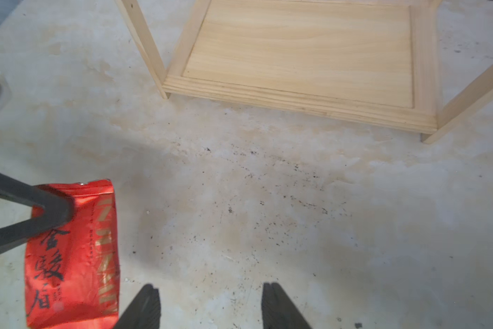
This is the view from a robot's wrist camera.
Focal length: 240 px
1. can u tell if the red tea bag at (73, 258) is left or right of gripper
left
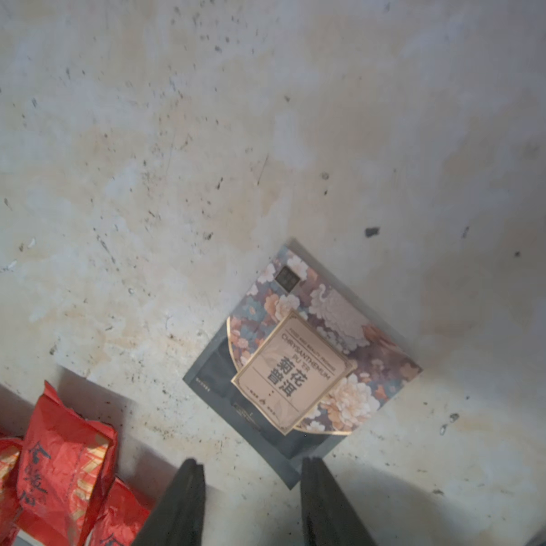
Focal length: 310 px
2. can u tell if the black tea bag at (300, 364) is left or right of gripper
right
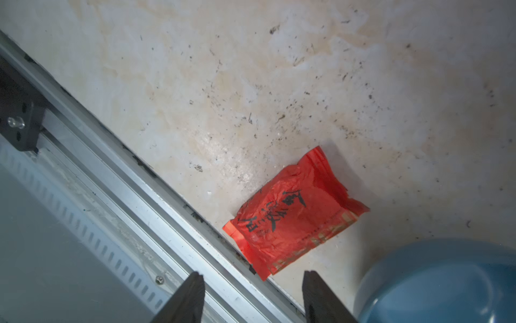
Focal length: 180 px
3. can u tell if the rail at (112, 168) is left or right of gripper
left
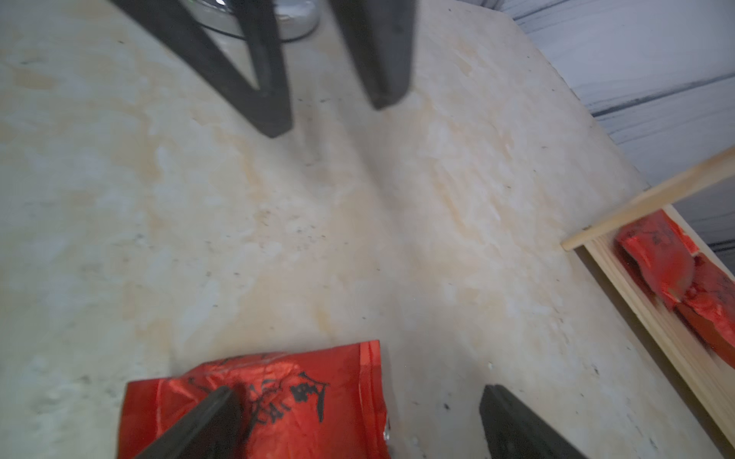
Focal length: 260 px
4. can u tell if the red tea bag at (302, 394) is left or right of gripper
left
